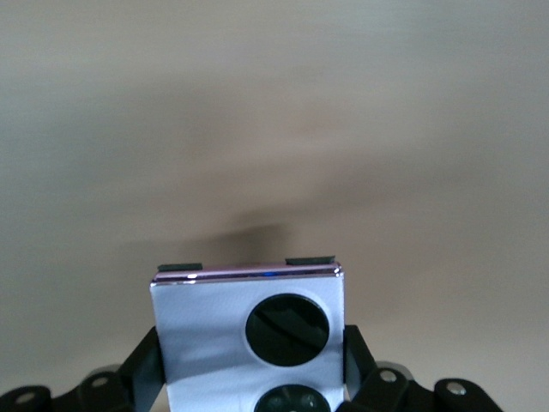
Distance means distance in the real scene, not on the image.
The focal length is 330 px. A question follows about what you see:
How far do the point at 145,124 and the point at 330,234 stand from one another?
112 millimetres

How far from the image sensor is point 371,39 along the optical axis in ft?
0.493

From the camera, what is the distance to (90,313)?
18.9 centimetres

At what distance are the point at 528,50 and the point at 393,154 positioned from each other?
0.080 metres

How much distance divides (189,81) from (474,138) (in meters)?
0.149

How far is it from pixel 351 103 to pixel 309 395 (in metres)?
0.132

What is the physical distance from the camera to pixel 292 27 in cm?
14.5

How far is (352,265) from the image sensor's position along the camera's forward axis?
199mm

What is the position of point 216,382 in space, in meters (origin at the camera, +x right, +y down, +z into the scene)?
(-0.025, 0.071, 0.136)

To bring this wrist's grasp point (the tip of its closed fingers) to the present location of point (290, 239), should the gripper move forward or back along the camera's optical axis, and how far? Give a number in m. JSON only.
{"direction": "forward", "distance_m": 0.022}

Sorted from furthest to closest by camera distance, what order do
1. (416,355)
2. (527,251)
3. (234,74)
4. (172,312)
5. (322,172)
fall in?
(416,355) → (527,251) → (322,172) → (234,74) → (172,312)

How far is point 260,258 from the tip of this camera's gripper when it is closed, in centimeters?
4.3

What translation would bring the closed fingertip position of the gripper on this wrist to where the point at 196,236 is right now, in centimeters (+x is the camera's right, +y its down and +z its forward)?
(-3.3, -4.8, 1.4)

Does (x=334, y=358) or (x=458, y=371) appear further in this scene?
(x=458, y=371)

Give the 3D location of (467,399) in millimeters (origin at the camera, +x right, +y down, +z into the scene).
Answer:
(54, 54, 94)

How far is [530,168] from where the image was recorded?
0.616ft

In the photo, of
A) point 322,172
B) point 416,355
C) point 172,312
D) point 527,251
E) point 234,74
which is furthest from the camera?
point 416,355

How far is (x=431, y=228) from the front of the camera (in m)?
0.196

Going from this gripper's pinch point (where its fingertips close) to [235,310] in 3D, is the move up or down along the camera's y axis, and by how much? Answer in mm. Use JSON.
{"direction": "up", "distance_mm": 23}

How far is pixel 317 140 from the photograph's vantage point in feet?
0.545

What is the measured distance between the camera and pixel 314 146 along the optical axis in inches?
6.58

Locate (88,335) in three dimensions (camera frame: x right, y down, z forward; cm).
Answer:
(-11.1, 7.4, 19.4)

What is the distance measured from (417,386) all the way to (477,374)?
0.191 meters

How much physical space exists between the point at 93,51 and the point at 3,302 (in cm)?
14.2

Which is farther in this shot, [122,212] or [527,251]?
[527,251]

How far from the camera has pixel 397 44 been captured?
0.153 meters

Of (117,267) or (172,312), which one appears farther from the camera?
(117,267)
